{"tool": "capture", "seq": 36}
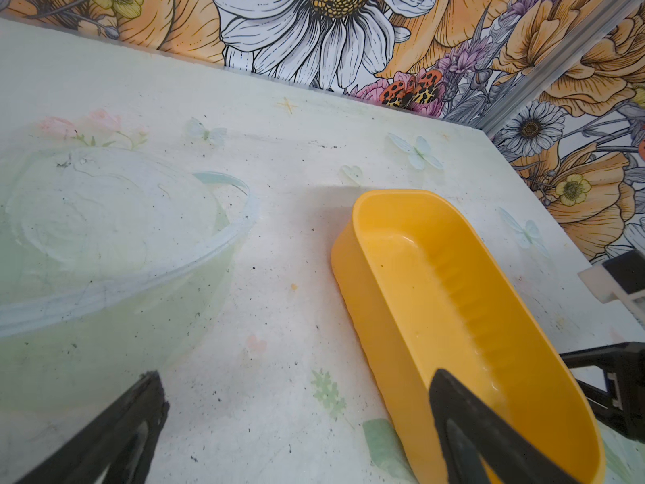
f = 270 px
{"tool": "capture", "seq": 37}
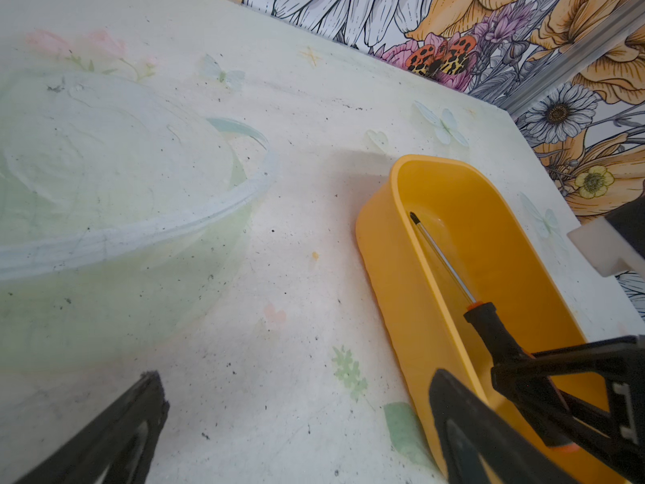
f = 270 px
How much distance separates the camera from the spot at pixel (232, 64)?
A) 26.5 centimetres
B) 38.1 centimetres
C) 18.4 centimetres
A

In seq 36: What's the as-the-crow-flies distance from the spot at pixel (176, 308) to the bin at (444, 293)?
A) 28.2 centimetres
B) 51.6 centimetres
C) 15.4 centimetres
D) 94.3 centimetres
A

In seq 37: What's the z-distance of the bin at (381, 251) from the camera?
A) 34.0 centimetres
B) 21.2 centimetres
B

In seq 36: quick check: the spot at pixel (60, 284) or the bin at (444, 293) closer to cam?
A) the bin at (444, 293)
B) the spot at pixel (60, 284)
B

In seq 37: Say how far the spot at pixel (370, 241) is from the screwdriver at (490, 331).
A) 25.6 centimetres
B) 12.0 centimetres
B

